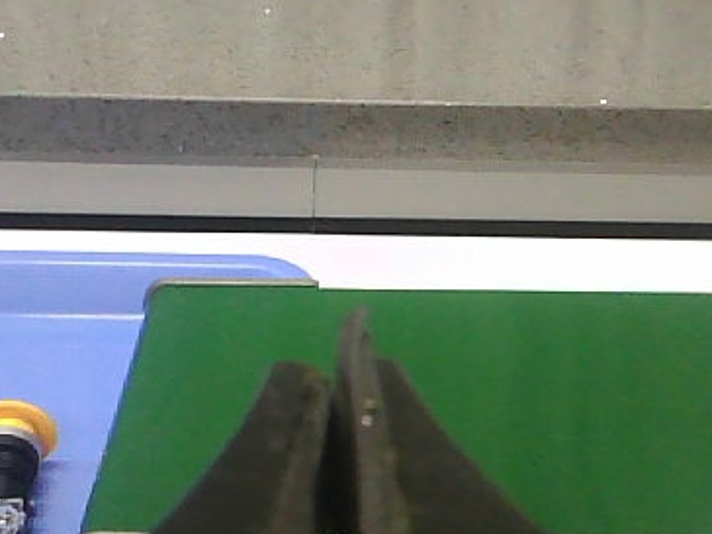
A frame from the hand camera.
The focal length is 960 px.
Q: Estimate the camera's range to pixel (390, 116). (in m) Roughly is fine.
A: 0.58 m.
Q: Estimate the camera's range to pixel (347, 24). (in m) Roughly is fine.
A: 0.71 m.
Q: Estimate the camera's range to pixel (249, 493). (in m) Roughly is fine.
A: 0.08 m.
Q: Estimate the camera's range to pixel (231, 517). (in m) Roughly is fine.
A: 0.08 m.
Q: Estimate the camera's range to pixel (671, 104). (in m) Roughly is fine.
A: 0.59 m.
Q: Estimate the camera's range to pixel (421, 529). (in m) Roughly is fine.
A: 0.08 m.
